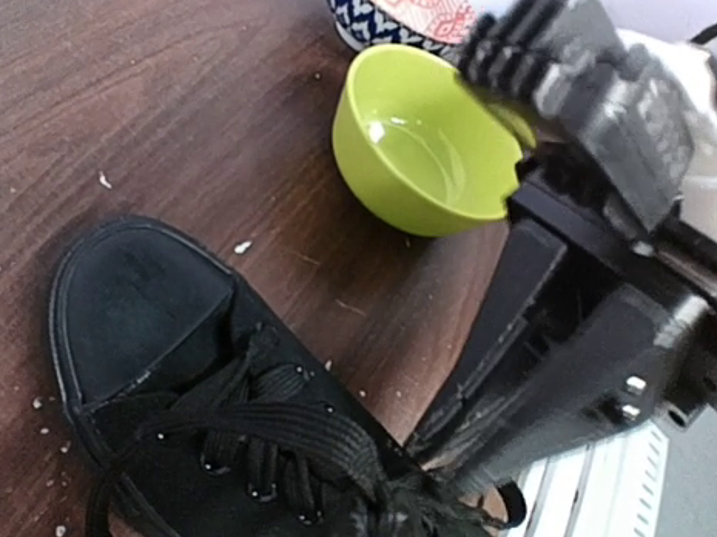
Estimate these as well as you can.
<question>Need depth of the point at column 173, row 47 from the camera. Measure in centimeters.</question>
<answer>25.6 cm.</answer>
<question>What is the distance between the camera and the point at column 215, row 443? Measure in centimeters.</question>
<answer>14.5 cm.</answer>
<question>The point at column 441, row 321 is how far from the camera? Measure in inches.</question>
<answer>10.6 in.</answer>
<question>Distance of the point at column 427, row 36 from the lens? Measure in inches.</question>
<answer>11.2 in.</answer>
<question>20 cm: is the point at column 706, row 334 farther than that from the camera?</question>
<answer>No.</answer>
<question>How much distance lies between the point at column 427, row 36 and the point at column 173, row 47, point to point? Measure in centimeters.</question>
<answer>14.8 cm.</answer>
